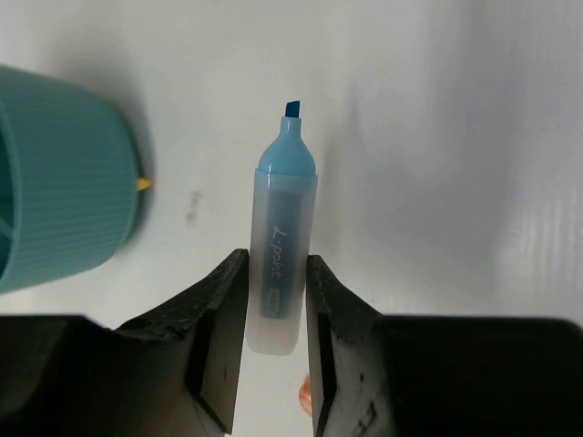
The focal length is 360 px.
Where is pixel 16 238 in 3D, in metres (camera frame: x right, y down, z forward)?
(-0.145, 0.009, 0.187)

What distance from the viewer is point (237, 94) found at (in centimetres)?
22.8

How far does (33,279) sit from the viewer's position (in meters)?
0.217

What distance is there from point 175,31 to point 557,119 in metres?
0.232

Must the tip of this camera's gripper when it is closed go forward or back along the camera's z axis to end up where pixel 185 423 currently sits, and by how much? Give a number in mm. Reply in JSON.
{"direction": "back", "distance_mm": 80}

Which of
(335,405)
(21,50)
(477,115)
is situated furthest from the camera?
(21,50)

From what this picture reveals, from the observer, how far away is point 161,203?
0.268 metres

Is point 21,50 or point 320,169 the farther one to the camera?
point 21,50

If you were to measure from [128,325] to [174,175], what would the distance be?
0.199m

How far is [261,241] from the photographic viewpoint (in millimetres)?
140

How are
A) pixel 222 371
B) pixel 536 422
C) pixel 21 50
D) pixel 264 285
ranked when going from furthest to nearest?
1. pixel 21 50
2. pixel 264 285
3. pixel 222 371
4. pixel 536 422

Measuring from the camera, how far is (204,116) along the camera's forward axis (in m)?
0.241

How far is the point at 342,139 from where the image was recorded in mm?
201

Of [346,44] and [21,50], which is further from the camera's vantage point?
[21,50]

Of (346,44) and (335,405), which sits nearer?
(335,405)

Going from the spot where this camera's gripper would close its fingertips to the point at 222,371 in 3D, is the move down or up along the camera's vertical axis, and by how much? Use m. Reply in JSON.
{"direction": "down", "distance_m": 0.022}

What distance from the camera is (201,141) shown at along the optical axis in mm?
245

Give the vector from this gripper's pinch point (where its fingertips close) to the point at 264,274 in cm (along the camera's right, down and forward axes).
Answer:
(-0.5, 0.4, -0.6)

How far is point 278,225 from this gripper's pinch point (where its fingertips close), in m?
0.020

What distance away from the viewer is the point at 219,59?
23.1 cm

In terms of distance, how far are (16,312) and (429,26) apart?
46.1cm

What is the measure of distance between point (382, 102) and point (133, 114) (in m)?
0.188

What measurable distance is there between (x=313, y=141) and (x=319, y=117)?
0.014m

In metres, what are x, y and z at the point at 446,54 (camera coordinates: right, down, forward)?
(0.076, -0.082, 0.173)

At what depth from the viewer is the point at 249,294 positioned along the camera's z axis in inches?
5.80

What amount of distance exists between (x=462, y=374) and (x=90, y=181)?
0.236 meters

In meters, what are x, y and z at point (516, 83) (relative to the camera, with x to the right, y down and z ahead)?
(0.103, -0.063, 0.162)
